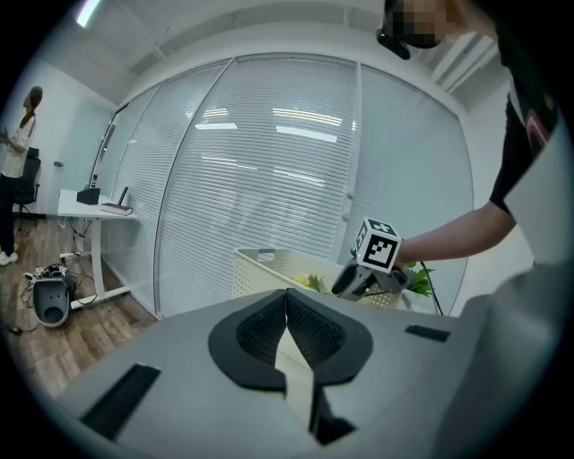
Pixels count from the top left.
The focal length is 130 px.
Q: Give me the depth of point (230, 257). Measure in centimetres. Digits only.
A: 66.2
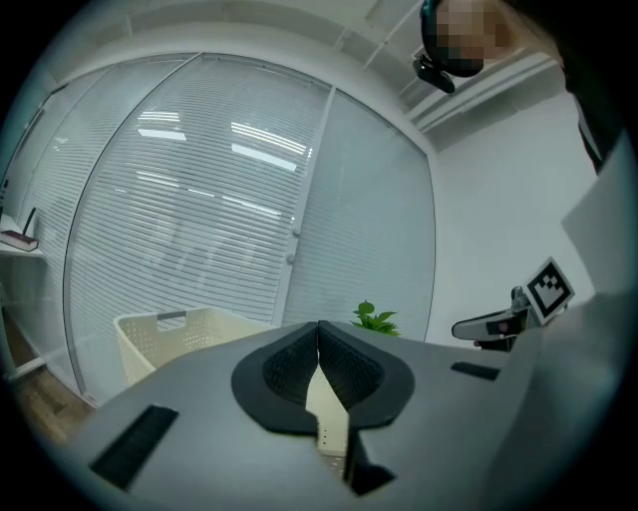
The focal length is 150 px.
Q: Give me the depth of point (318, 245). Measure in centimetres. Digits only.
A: 63.1
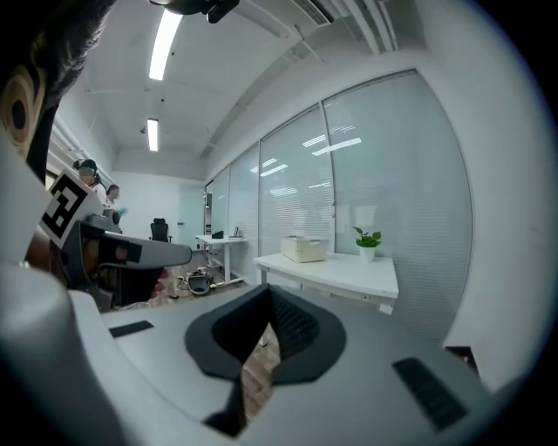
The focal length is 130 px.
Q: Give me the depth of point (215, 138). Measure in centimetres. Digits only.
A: 326.0
